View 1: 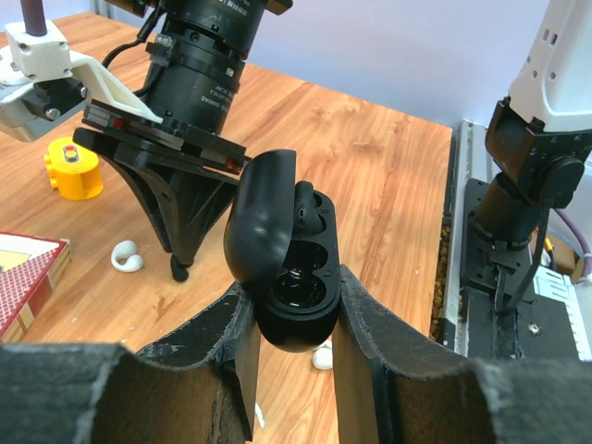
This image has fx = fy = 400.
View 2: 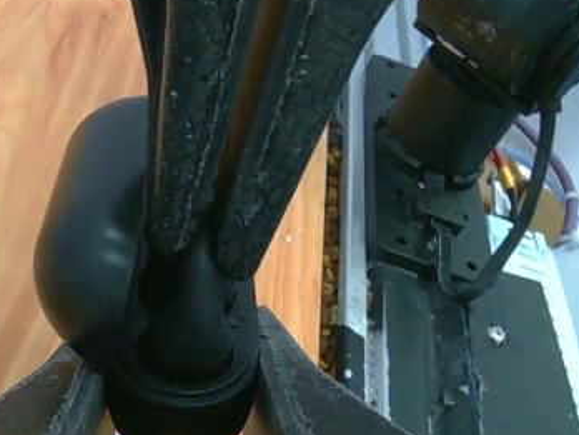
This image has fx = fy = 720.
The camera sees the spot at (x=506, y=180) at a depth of 47.2 centimetres.
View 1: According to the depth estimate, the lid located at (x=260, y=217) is 10.3 centimetres from the camera.
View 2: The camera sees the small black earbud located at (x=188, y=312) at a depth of 10.0 centimetres.
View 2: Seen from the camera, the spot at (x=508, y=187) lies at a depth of 47.0 centimetres.
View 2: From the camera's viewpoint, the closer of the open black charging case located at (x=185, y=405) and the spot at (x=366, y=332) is the open black charging case located at (x=185, y=405).
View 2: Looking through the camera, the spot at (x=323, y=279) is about 35.8 centimetres away.
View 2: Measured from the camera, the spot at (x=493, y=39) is 35.7 centimetres away.
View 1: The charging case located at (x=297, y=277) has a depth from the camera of 11.5 centimetres.
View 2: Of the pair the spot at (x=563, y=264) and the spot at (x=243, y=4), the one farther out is the spot at (x=563, y=264).
